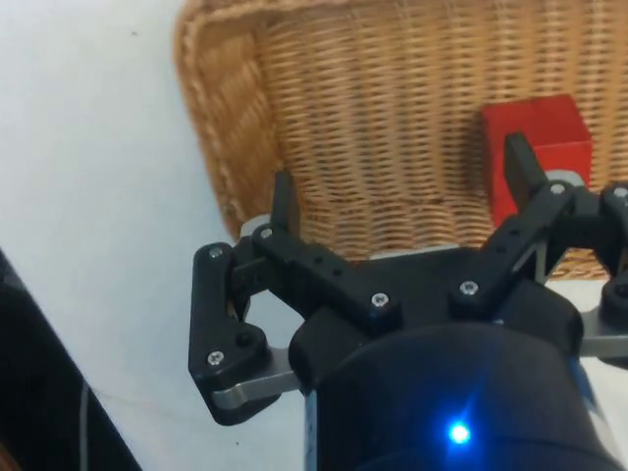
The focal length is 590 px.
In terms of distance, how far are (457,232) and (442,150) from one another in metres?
0.06

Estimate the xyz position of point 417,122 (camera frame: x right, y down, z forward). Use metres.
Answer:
(0.061, -0.074, 0.358)

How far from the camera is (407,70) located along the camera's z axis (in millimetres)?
339

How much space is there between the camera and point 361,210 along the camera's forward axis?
0.40 meters

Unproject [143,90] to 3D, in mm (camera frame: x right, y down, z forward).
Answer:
(-109, -99, 380)

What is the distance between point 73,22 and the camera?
35.9 centimetres

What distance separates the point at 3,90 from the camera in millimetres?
391

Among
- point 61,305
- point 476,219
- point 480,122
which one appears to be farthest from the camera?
point 61,305

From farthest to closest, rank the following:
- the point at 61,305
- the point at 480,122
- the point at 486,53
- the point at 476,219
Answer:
the point at 61,305
the point at 476,219
the point at 480,122
the point at 486,53

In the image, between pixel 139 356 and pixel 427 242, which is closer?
pixel 427 242

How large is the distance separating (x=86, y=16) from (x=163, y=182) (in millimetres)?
115

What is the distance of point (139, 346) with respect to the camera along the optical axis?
526mm

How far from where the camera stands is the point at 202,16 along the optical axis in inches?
11.04

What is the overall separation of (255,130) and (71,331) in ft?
0.93

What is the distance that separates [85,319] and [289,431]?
21.8cm

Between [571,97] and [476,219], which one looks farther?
[476,219]

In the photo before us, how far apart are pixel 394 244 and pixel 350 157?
6.6 cm

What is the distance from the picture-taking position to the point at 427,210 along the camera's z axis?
393mm

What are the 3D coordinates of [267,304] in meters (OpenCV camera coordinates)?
(-0.039, 0.047, 0.481)

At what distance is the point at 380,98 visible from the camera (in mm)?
350

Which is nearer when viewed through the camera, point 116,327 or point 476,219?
point 476,219

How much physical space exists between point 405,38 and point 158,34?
0.479ft

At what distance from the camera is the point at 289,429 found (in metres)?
0.58
